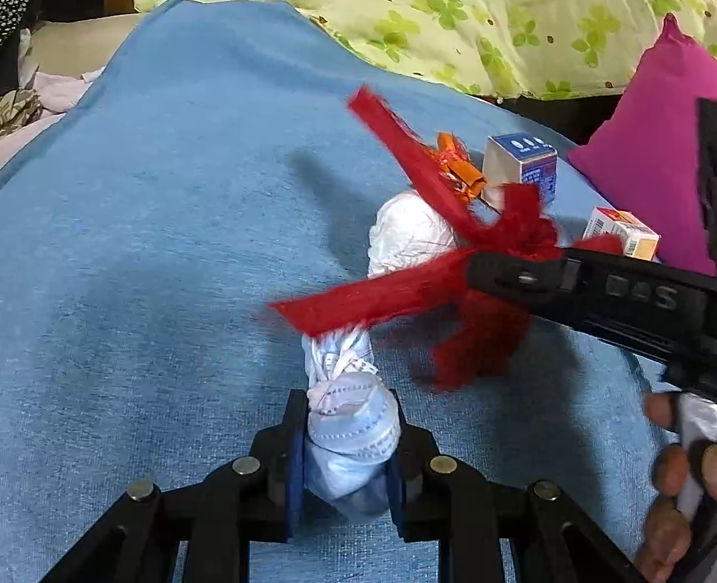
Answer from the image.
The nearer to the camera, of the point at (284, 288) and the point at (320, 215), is the point at (284, 288).
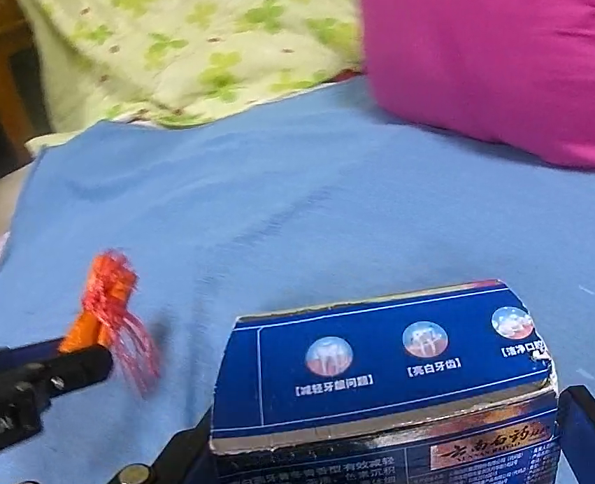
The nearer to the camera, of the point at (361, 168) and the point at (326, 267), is the point at (326, 267).
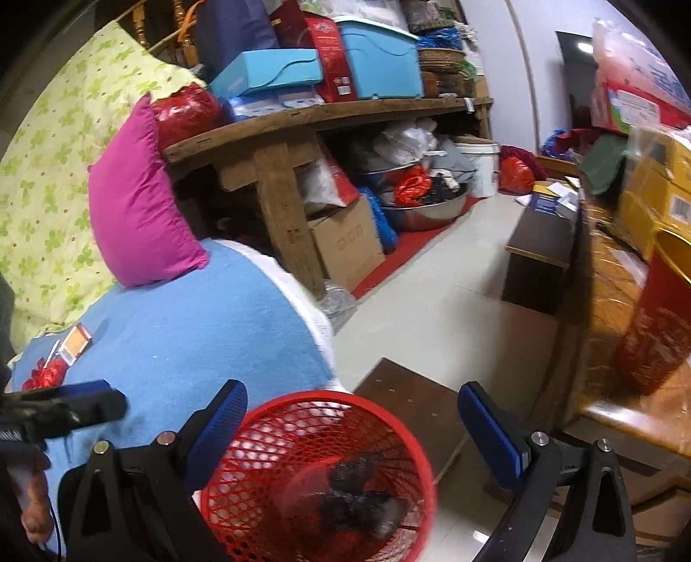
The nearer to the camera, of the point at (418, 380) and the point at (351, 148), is the point at (418, 380).
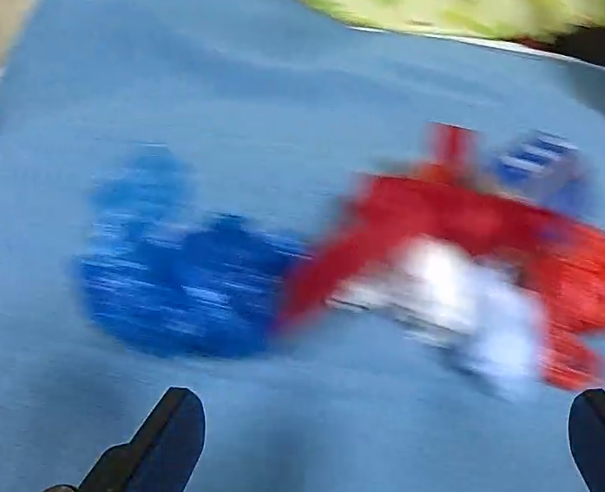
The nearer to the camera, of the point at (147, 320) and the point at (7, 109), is the point at (147, 320).
